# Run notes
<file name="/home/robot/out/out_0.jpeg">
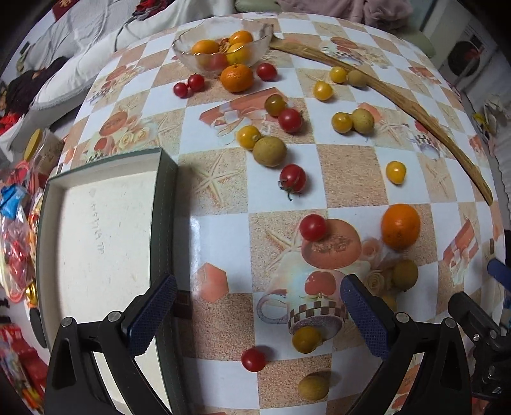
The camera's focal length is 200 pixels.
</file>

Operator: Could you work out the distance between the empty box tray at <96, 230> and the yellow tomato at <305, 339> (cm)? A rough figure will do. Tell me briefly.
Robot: I'd say 22 cm.
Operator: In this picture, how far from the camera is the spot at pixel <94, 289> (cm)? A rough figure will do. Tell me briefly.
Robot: Depth: 15 cm.
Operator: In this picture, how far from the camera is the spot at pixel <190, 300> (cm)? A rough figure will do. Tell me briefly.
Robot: Depth: 15 cm.
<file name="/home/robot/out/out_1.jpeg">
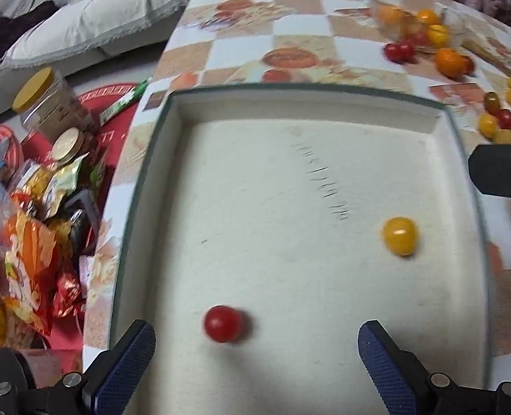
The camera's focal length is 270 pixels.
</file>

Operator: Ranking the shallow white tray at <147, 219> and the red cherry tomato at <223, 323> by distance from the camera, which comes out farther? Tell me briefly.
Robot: The shallow white tray sits farther back.
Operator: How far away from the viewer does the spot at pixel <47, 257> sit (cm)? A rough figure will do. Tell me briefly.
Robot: The camera is 28 cm from the spot at pixel <47, 257>.
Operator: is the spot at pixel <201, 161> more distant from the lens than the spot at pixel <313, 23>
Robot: No
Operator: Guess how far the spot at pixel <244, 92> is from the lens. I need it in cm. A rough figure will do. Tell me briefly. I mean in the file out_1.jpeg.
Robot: I'd estimate 19 cm.
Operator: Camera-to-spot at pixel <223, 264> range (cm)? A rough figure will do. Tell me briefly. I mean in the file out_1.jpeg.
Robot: The depth is 16 cm.
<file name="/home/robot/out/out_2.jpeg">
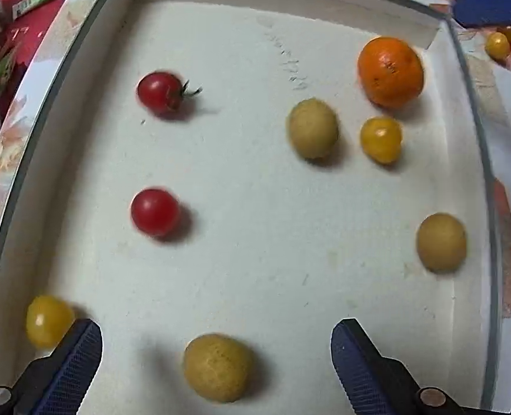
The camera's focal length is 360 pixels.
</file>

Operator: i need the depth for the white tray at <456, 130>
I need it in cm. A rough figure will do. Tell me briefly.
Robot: It's roughly 18 cm from the lens.
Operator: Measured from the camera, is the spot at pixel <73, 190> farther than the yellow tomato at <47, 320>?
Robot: Yes
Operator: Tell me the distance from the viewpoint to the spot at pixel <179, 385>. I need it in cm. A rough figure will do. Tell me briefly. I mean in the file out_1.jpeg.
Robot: I'd say 13 cm.
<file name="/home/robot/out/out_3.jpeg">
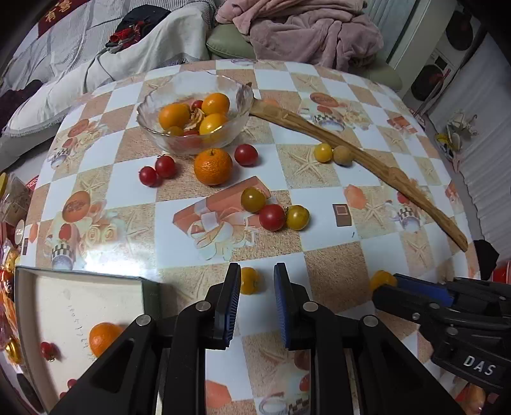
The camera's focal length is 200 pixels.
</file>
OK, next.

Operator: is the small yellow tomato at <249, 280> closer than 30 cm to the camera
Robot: Yes
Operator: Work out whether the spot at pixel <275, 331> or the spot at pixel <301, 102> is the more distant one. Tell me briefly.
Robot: The farther one is the spot at pixel <301, 102>.
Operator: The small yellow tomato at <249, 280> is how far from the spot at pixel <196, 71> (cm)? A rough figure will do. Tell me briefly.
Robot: Looks like 25 cm.
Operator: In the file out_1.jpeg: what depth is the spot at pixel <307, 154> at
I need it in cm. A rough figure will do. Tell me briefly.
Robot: About 19 cm.
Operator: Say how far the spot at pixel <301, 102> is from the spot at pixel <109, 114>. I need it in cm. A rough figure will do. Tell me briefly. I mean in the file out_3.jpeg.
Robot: Best guess: 31 cm.
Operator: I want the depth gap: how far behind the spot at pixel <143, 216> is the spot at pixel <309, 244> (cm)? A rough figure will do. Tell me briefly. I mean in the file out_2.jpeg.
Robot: About 2 cm further away.
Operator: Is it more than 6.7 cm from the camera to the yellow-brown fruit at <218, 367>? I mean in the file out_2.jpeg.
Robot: Yes
